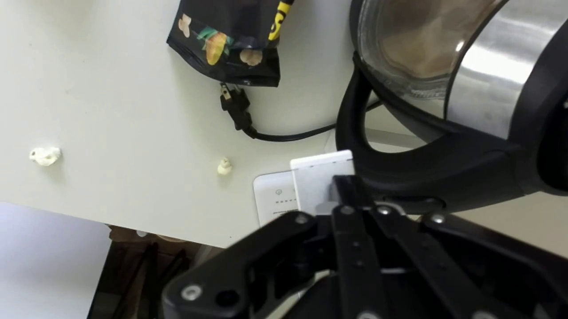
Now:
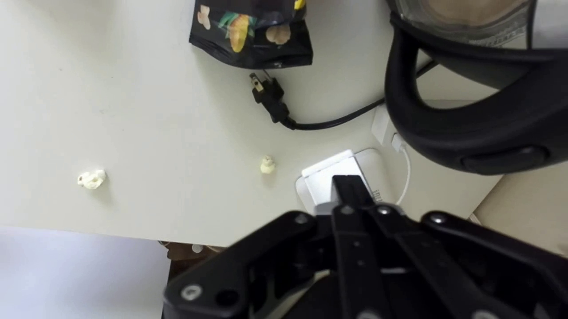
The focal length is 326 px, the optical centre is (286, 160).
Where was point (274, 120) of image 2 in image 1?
[237, 127]
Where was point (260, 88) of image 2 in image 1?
[227, 97]
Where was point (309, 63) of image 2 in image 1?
[276, 85]
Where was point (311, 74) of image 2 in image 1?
[276, 92]
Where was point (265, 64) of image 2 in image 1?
[235, 80]
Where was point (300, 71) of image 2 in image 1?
[267, 89]
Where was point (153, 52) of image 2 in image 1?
[129, 46]
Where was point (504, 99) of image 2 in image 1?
[421, 155]
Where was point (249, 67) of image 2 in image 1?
[220, 80]
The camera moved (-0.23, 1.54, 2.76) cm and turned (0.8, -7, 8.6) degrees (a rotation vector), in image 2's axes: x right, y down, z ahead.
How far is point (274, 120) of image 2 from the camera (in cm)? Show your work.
Match in image 1: (237, 127)
Lens distortion: small
Corrected for the turn = (237, 127) rotated by (-0.8, 7, -8.6) degrees = (273, 137)
Disparity in y = 137 - 120 = 17 px
Pixels from centre = 137 - 160 = -23 px
Depth = (focal length · move down - pixels from centre · move ahead) / disparity = (326 · 1.54 - (-23) · 2.76) / 17 = (502.04 - (-63.48)) / 17 = 565.52 / 17 = 33.3 cm
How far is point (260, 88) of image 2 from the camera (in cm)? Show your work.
Match in image 1: (227, 97)
Lens distortion: small
Corrected for the turn = (227, 97) rotated by (-0.8, 7, -8.6) degrees = (259, 109)
Disparity in y = 109 - 88 = 21 px
Pixels from centre = 109 - 160 = -51 px
Depth = (focal length · move down - pixels from centre · move ahead) / disparity = (326 · 1.54 - (-51) · 2.76) / 21 = (502.04 - (-140.76)) / 21 = 642.8 / 21 = 30.6 cm
